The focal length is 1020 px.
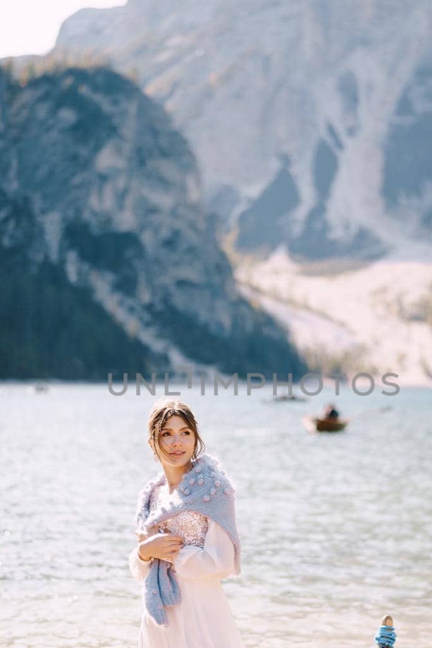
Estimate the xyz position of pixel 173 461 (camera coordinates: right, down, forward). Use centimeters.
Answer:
(-29, 93, 684)

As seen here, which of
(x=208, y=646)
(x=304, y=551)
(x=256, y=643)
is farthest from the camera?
(x=304, y=551)

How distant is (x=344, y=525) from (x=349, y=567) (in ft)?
23.1

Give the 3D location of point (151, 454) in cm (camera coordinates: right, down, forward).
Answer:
(-352, 709, 5503)

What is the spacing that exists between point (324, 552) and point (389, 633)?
46.4ft

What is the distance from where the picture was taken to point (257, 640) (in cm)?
1534

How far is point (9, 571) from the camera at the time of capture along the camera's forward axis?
21355mm

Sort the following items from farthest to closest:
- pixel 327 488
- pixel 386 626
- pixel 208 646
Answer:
pixel 327 488 → pixel 386 626 → pixel 208 646

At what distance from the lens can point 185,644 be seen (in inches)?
263

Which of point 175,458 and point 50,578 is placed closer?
point 175,458

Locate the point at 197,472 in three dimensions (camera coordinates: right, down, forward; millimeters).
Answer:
(-126, 1000, 6799)

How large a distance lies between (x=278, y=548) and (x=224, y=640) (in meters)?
18.2

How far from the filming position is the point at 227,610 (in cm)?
683

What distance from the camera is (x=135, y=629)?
16209 mm

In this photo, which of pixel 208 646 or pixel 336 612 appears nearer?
pixel 208 646

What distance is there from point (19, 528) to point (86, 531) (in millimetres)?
1952

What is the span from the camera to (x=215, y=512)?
6.67 m

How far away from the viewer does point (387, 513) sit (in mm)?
31438

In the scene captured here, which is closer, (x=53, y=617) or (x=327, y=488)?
(x=53, y=617)

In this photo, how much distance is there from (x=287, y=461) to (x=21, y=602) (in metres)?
33.9

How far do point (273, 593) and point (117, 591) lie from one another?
2956 mm

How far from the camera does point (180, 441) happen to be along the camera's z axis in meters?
6.83

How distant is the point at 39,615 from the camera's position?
17.2 meters
